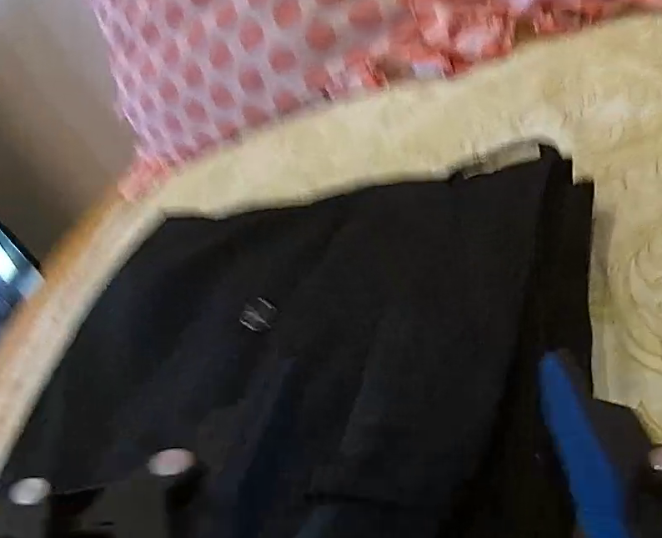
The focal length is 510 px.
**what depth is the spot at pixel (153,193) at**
Somewhere near 590mm.

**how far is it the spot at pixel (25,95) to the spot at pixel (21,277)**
It's about 373mm.

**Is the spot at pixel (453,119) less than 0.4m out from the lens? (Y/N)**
Y

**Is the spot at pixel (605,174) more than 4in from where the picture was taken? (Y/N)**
Y

